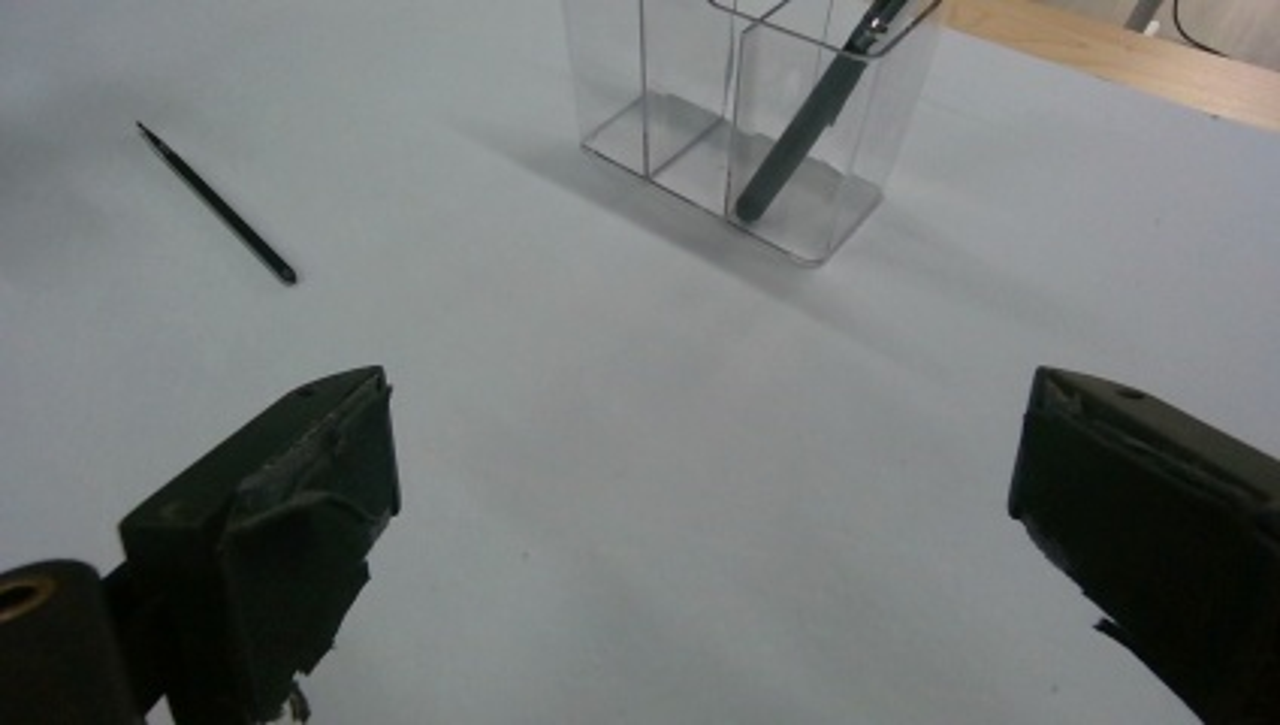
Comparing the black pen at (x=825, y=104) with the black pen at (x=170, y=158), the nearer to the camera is the black pen at (x=825, y=104).
